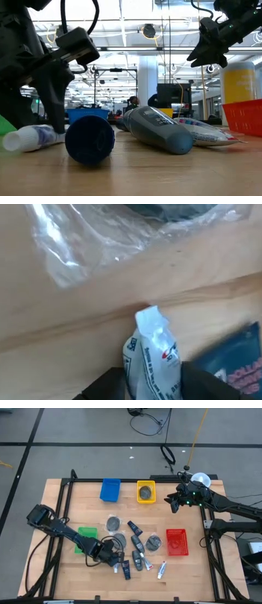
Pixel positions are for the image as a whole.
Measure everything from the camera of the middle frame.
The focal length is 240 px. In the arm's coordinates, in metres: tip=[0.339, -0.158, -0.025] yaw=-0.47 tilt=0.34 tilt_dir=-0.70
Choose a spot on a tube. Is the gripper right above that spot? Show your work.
Tube: at (155, 392)
Spot straight below the gripper: (149, 369)
Error right in the image ≈ -0.002 m
Error up in the image ≈ -0.002 m
Image right, in the arm's axes = (cos(yaw), sin(yaw)) = (cos(-0.47), sin(-0.47)) = (0.892, -0.453)
Image up, in the arm's axes = (-sin(yaw), cos(yaw)) = (0.453, 0.892)
Move = error right · image right + error up · image up = -0.002 · (0.892, -0.453) + (-0.002) · (0.453, 0.892) = (-0.003, -0.001) m
Target = tip + move = (0.339, -0.158) + (-0.003, -0.001) = (0.336, -0.159) m
Length of the move = √((-0.003)² + (-0.001)²) = 0.003 m
Lined up (within 0.02 m)? 0.003 < 0.02, so yes
